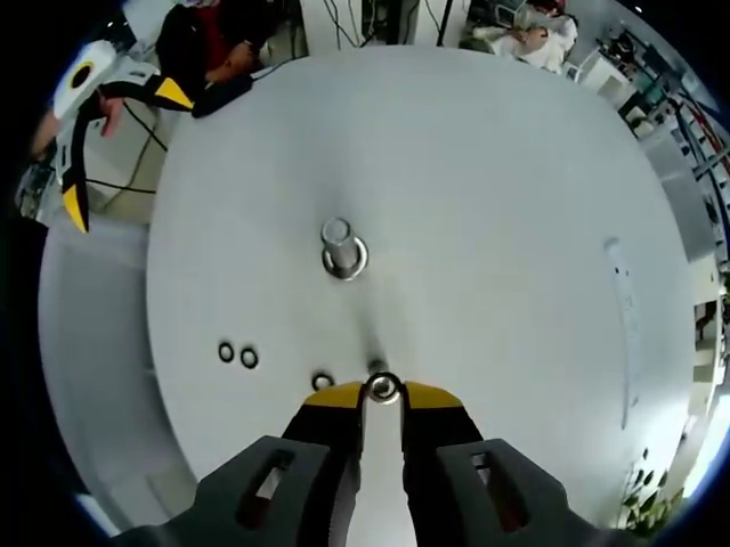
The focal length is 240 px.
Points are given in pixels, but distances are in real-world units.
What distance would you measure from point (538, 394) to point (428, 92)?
0.376 meters

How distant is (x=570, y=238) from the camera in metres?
0.206

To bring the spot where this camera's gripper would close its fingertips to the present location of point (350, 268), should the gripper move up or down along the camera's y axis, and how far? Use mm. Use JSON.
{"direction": "up", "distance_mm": 69}

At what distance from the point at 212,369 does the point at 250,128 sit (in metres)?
0.279

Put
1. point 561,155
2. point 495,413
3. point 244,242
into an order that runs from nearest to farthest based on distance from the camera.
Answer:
point 495,413, point 244,242, point 561,155

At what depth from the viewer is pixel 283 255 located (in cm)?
19.9

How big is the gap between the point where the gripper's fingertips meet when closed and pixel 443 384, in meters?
0.078

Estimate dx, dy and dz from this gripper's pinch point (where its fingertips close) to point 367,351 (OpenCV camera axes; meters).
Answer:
(-0.008, -0.005, 0.058)

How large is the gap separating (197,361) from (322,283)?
149 millimetres

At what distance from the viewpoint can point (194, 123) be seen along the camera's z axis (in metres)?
0.244

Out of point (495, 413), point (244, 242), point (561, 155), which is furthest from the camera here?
point (561, 155)

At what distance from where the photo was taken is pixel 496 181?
0.217 m

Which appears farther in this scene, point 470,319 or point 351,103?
point 351,103

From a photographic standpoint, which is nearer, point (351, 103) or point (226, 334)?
point (226, 334)

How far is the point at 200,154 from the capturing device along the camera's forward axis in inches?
8.97

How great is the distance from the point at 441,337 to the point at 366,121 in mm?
237

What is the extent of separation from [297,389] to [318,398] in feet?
0.367

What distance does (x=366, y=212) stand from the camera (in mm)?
207

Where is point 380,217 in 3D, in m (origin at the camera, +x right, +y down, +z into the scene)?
(0.006, -0.054, 0.206)

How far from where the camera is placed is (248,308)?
0.622 feet

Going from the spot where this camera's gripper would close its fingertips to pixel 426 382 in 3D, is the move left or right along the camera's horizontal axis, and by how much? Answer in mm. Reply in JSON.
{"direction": "right", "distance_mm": 38}

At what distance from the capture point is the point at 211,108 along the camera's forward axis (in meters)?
0.236

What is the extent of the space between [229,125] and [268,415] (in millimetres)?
346

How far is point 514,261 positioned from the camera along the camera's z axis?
19.9 centimetres

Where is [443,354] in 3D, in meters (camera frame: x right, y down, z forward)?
(0.056, 0.061, 0.183)

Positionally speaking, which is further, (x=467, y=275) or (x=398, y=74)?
(x=398, y=74)

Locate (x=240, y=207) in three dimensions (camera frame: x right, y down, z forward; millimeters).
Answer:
(-133, -71, 209)
